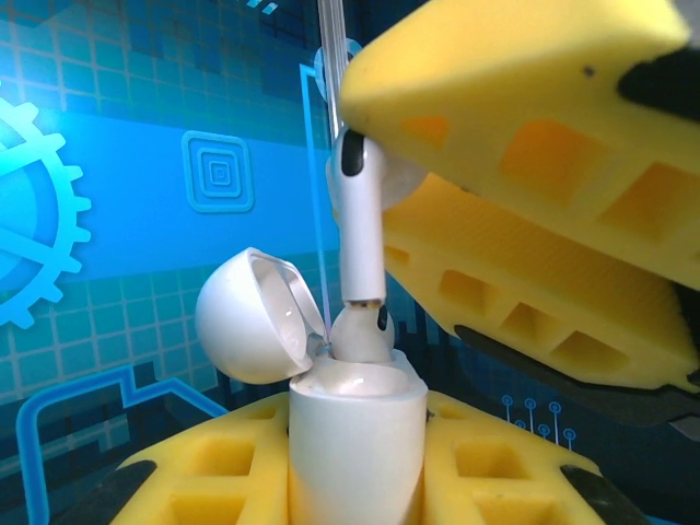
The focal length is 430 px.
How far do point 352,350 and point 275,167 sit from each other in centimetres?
68.2

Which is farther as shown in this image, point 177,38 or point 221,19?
point 221,19

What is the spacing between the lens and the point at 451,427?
0.069m

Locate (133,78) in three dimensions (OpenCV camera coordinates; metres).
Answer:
(-0.273, -0.232, 0.532)

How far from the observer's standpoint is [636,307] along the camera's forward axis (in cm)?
6.6

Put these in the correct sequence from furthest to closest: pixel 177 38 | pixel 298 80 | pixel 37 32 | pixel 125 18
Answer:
pixel 298 80 → pixel 177 38 → pixel 125 18 → pixel 37 32

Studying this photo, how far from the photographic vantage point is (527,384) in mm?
674

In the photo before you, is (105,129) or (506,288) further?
(105,129)

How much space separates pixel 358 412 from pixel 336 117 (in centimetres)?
81.3

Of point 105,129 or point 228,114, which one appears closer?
point 105,129

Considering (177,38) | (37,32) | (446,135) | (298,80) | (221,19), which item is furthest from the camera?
(298,80)

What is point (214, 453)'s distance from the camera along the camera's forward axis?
0.213ft

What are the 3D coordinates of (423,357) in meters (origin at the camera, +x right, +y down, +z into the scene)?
(0.136, 0.175, 0.784)

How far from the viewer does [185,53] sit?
0.590m

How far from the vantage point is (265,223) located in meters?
0.690

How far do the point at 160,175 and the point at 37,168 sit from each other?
0.137 meters

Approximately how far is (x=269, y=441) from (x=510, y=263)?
0.047m

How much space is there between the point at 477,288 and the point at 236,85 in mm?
670

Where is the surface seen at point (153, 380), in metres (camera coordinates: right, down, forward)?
(-0.247, 0.149, 0.533)

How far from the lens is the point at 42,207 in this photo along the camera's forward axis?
449 mm

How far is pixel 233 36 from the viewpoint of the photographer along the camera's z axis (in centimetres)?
65.6

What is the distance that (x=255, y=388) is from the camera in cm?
65.5

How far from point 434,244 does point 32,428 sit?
52.4 cm
